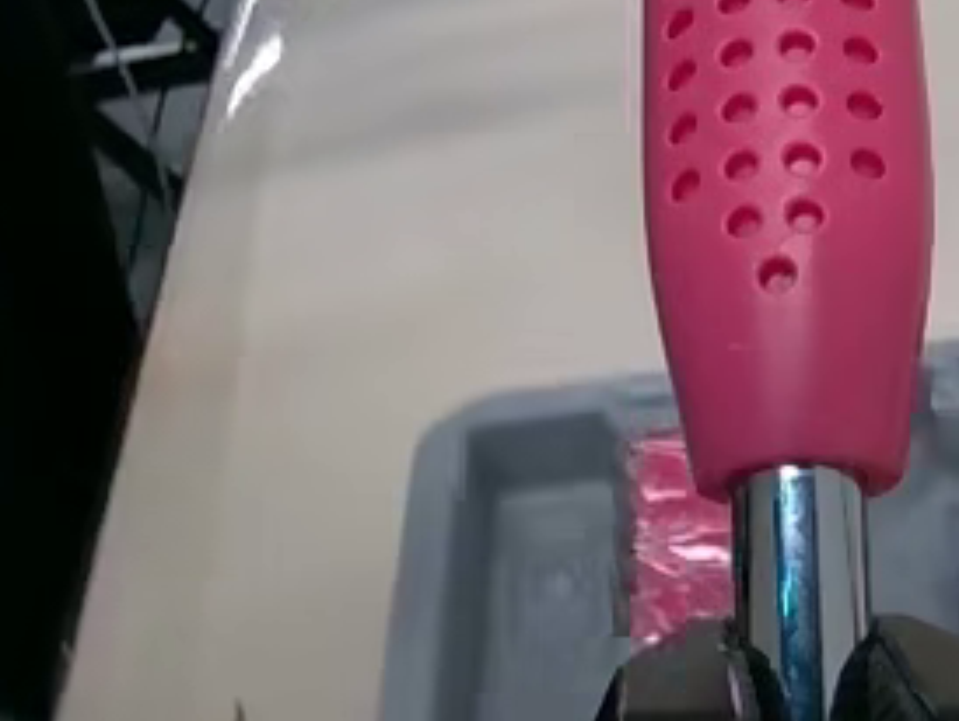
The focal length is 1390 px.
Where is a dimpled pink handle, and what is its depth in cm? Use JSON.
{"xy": [792, 190], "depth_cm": 10.2}
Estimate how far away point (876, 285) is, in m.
0.102
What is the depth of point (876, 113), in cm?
10.7
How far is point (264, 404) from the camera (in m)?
0.284
